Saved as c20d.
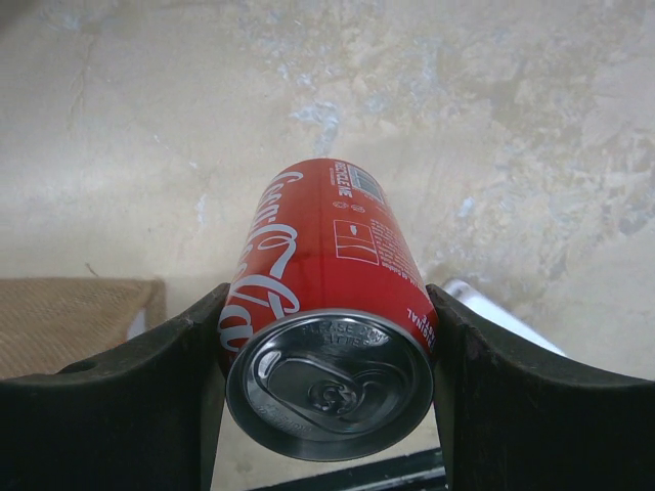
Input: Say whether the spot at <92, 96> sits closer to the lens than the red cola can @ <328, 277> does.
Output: no
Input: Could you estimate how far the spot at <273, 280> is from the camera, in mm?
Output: 110 mm
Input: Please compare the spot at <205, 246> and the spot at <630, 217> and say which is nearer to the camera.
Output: the spot at <205, 246>
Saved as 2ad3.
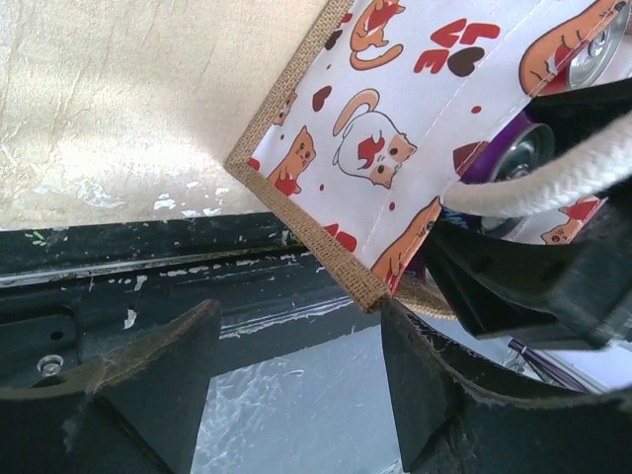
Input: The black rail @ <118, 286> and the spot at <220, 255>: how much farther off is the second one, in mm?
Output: 47 mm
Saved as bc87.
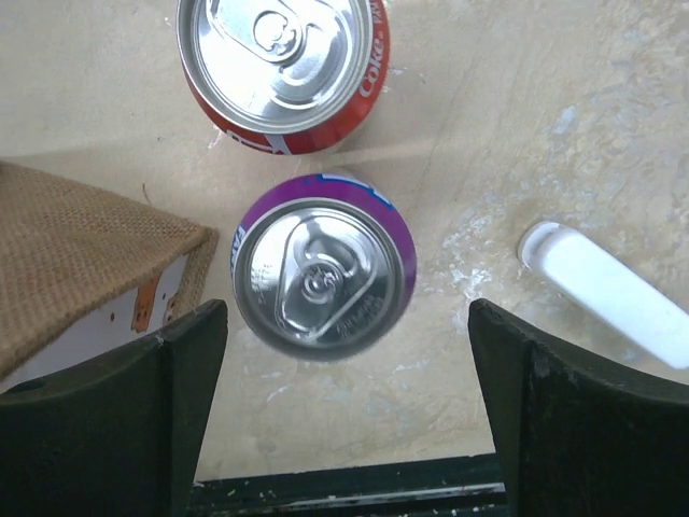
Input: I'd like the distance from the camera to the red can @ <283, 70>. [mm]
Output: 117 mm
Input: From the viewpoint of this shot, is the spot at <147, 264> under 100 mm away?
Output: no
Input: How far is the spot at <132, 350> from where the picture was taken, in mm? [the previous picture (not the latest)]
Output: 92 mm
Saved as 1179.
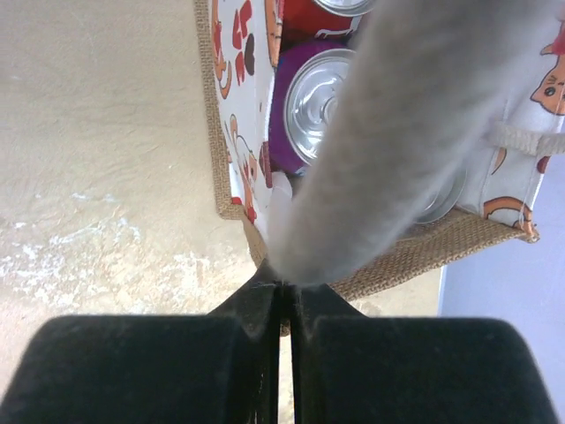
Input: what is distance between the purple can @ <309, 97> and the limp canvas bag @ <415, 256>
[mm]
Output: 94 mm
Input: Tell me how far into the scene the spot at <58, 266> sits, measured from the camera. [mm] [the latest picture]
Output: 233 mm
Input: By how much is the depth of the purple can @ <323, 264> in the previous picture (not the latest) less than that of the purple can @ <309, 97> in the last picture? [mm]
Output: 21 mm
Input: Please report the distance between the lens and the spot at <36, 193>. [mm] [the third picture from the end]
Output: 193 mm
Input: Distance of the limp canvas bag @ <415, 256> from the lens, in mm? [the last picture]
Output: 175 mm
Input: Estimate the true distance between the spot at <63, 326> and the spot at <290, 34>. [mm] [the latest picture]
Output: 149 mm
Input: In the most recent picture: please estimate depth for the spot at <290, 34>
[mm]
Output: 150 mm
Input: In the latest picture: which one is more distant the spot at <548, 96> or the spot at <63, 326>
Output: the spot at <548, 96>
